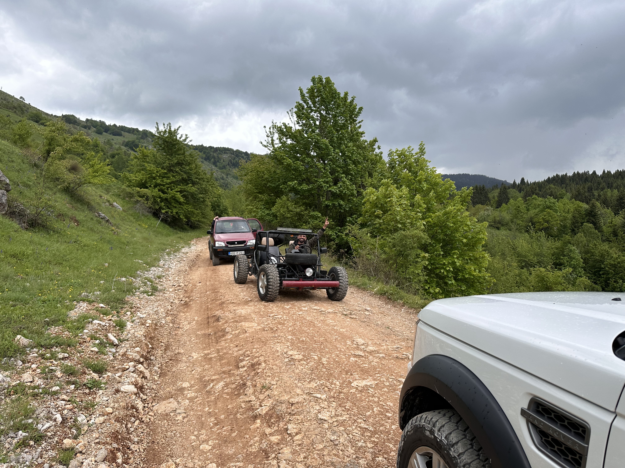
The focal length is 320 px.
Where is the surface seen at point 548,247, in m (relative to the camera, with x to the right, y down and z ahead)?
(43.38, 2.55, 58.44)

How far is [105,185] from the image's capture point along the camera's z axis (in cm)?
2433

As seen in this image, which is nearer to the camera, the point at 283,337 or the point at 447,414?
the point at 447,414

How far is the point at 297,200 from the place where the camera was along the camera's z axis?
749 inches

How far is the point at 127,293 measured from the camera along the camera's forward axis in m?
7.28

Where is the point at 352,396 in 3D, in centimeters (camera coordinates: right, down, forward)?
(44, 179, 350)

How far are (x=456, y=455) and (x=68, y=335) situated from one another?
5051 mm

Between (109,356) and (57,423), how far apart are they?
5.04 feet

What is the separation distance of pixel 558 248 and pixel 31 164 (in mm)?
71569

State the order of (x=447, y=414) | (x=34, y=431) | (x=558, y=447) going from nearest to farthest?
(x=558, y=447) → (x=447, y=414) → (x=34, y=431)

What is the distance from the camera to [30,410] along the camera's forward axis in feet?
9.48

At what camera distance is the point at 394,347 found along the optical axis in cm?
496

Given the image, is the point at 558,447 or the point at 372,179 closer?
the point at 558,447

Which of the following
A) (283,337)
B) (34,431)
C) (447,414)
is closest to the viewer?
(447,414)

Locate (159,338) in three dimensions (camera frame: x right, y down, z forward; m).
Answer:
(-2.62, 1.79, 5.43)

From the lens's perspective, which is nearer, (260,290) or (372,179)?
(260,290)

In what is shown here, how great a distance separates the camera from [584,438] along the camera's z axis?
997mm

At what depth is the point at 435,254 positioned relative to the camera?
17.2 m

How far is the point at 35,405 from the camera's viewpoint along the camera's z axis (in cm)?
300

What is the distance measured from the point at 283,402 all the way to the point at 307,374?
0.61 metres

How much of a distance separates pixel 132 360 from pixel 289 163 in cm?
1474

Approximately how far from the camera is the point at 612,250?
4900 centimetres

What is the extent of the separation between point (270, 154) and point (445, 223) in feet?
38.1
